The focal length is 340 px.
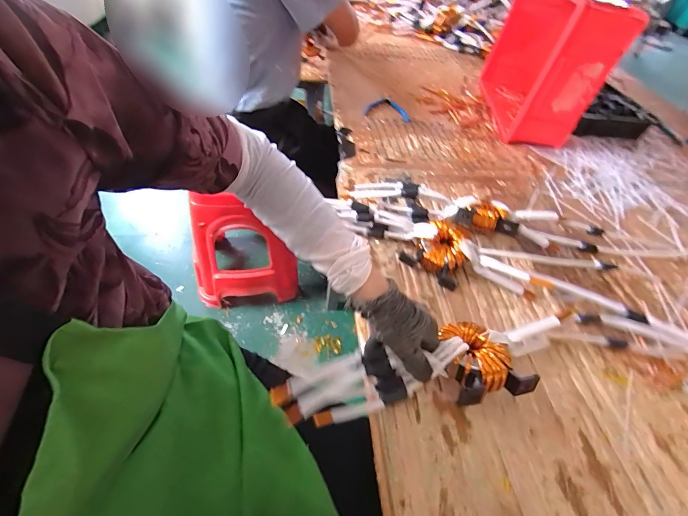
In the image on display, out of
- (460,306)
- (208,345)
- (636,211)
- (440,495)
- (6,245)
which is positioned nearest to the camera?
(6,245)

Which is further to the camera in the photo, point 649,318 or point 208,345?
point 649,318

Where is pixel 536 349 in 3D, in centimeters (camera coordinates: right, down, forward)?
(26.4, 12.5, 46.2)

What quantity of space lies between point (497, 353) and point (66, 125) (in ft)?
1.425

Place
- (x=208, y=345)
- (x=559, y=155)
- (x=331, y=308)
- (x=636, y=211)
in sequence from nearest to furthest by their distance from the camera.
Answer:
(x=208, y=345) < (x=636, y=211) < (x=559, y=155) < (x=331, y=308)

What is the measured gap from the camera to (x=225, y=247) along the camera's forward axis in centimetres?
144.0

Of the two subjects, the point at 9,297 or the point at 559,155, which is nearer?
the point at 9,297

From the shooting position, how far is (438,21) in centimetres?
128.0

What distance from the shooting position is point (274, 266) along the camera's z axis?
3.841ft

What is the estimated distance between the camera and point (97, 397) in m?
0.231

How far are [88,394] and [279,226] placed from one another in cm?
23.2

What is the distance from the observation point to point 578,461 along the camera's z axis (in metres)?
0.385

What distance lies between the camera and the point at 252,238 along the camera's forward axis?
149.0cm

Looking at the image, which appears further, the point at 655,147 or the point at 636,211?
the point at 655,147

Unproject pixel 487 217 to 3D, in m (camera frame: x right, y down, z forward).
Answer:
(0.241, -0.068, 0.564)

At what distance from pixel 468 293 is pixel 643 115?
84.5 cm

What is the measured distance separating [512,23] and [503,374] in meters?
1.089

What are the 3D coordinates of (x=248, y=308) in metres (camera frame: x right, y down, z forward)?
(-0.363, 0.191, 1.273)

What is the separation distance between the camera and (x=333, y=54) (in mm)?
1145

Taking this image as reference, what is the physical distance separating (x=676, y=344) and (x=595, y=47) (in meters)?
0.592

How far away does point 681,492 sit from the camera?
0.375m

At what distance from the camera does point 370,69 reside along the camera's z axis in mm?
1068

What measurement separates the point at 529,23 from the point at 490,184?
0.614m
